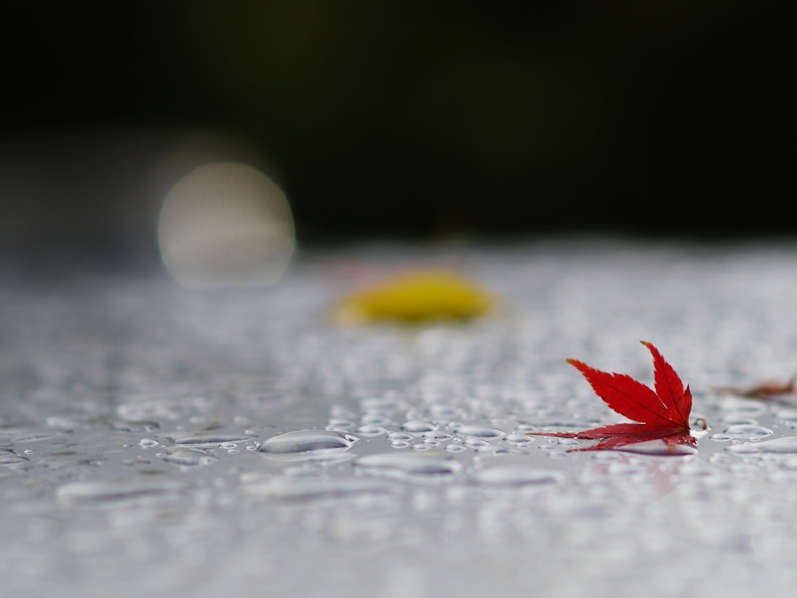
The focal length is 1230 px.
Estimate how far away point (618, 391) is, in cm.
29.7
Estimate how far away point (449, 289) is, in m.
0.496
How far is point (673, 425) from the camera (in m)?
0.294
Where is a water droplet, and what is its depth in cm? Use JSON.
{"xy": [323, 490], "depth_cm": 25.4}
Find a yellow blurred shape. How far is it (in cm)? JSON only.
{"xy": [416, 299], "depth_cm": 49.4}
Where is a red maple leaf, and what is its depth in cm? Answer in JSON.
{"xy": [640, 407], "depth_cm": 29.4}
